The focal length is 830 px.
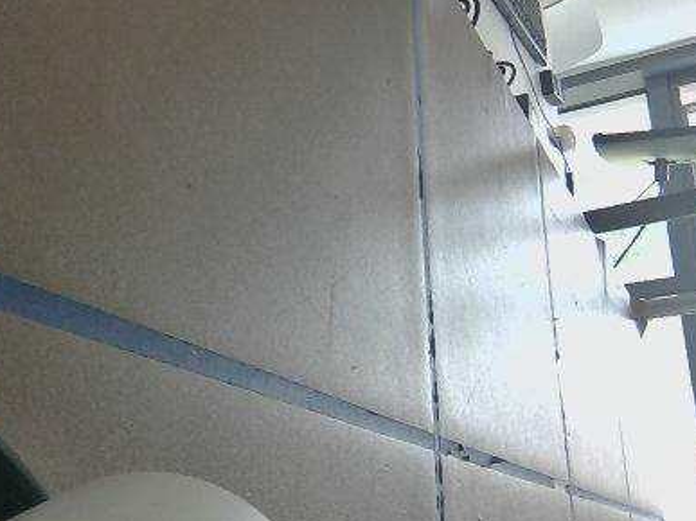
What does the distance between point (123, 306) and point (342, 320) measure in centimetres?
16.8

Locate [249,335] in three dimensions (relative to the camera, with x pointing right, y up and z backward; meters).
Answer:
(-0.040, -0.030, -0.334)

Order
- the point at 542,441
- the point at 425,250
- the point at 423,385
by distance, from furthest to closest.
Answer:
the point at 542,441
the point at 425,250
the point at 423,385

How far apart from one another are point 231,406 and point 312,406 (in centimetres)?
6.7

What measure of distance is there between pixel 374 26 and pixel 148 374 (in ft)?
1.080

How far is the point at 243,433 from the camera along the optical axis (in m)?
0.318

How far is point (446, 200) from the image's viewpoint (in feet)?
2.005

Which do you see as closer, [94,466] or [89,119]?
[94,466]

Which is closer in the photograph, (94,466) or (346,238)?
(94,466)

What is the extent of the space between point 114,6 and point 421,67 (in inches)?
13.83

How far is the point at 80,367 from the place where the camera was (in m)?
0.242

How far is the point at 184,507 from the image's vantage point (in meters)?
0.147

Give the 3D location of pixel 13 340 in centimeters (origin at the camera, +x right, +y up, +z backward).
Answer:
(-9.1, -2.2, -22.1)

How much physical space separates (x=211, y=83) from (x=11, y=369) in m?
0.162

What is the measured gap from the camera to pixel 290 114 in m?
0.402

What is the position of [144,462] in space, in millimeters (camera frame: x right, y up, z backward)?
(-65, -65, -262)

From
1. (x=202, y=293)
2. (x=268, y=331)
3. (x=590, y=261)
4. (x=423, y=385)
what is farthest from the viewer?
(x=590, y=261)

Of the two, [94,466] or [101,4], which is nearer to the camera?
[94,466]

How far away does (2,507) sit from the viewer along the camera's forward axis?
0.180 metres

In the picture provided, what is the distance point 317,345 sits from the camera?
38.8 cm

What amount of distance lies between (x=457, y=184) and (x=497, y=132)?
169 mm

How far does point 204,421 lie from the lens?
0.296 metres

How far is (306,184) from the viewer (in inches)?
15.97
